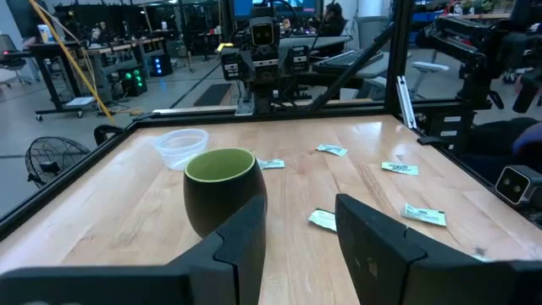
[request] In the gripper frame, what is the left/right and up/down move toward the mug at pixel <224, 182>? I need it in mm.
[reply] Left by 63 millimetres and down by 74 millimetres
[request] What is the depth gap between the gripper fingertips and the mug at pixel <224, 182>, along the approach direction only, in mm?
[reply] ~173 millimetres
